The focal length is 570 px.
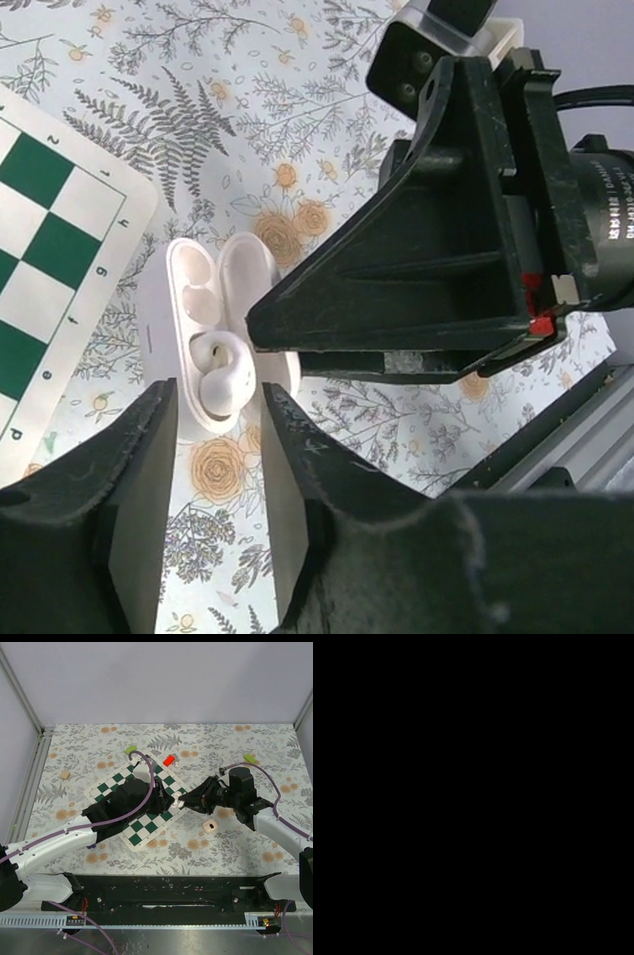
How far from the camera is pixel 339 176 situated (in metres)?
0.480

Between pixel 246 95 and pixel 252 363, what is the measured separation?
326 millimetres

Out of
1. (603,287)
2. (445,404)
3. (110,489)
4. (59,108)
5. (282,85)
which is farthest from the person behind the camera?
(445,404)

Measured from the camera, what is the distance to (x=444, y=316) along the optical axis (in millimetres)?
183

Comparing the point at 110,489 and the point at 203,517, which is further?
the point at 203,517

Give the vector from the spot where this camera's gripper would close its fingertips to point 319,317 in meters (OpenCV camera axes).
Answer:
(0.027, -0.020, 0.029)

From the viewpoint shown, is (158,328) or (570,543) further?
(158,328)

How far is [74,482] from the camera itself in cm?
7.6

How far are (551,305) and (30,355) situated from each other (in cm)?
26.3

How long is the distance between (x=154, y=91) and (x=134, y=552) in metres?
0.379

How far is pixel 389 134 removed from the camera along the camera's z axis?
529mm

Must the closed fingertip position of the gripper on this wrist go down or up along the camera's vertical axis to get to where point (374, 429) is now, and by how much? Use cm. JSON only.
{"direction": "down", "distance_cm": 6.5}

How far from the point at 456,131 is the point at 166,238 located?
0.226m

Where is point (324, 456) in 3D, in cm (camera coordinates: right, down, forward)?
(0.1, 2.3, 9.4)

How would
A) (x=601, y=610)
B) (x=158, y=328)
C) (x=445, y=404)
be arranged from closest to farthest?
(x=601, y=610), (x=158, y=328), (x=445, y=404)

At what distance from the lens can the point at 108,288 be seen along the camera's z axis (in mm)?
339

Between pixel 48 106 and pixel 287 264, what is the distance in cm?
19.7

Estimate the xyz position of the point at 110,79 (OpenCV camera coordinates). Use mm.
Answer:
(-141, -162, 371)

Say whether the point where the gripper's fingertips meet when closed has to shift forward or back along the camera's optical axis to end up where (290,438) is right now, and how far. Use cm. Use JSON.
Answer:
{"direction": "back", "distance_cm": 4.6}

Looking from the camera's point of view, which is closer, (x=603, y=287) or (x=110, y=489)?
(x=110, y=489)

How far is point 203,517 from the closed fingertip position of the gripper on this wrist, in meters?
0.231

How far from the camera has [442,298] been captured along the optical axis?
186 millimetres

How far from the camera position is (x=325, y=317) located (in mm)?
176

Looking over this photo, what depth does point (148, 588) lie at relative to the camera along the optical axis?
9.4 centimetres

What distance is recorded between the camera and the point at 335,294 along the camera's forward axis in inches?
7.07

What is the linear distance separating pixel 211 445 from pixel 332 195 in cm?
22.8

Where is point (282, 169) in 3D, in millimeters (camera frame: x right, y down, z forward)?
(-29, -115, 446)
